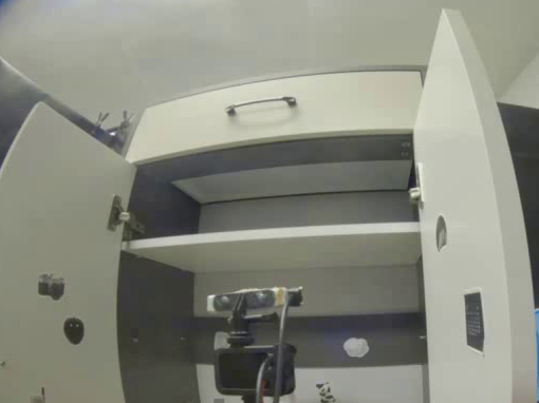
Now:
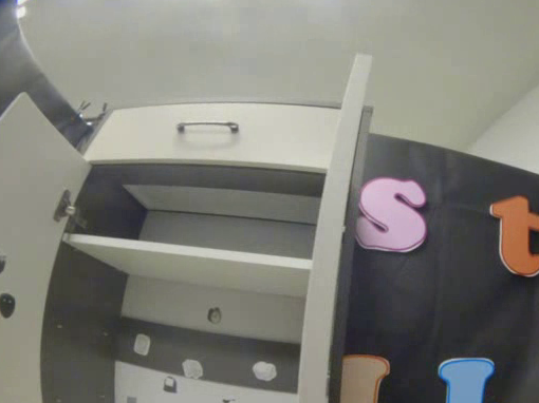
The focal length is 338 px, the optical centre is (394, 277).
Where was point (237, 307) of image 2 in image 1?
[317, 286]
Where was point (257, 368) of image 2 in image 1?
[348, 346]
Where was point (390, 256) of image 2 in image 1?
hidden
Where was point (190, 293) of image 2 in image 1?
[264, 280]
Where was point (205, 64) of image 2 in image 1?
[211, 58]
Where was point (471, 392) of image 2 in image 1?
out of view
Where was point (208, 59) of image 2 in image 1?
[213, 52]
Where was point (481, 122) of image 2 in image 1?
[504, 73]
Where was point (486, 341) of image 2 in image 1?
out of view
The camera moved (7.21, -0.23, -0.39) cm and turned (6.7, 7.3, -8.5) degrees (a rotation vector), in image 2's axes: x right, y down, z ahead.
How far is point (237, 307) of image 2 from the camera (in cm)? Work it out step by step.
In image 1: (317, 286)
Lens distortion: too large to triangulate
Depth by eye: about 60.1 cm
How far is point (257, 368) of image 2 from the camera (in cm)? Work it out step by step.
In image 1: (348, 346)
Lens distortion: too large to triangulate
Depth by eye: about 58.1 cm
